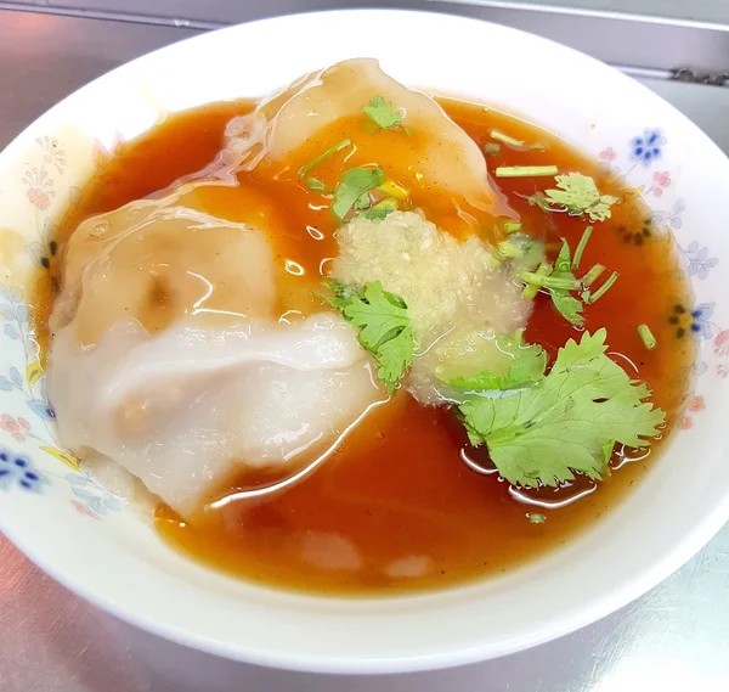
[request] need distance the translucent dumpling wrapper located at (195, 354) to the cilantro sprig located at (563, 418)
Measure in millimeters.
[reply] 70 millimeters
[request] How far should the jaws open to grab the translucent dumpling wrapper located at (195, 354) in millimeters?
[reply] 61 millimeters
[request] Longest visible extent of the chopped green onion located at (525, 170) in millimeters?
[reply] 15 millimeters
